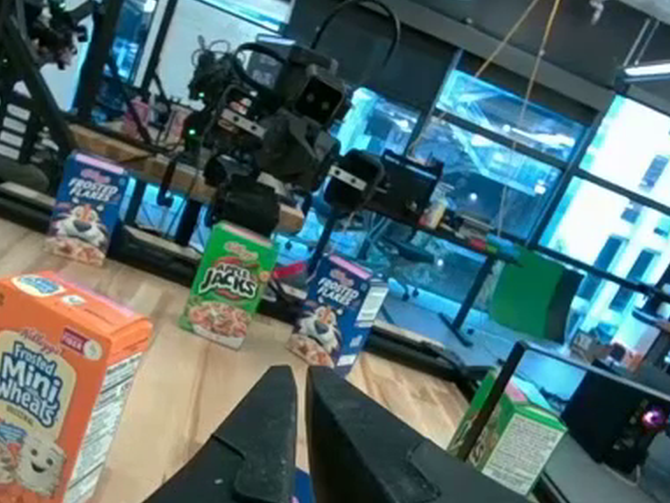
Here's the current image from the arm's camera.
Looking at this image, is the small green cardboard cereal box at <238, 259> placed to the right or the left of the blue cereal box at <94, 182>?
right

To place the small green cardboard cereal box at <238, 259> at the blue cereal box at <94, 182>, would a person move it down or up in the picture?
up

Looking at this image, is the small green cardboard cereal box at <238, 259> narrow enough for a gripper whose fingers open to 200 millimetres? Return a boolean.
true

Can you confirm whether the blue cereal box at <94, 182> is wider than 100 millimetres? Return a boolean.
false

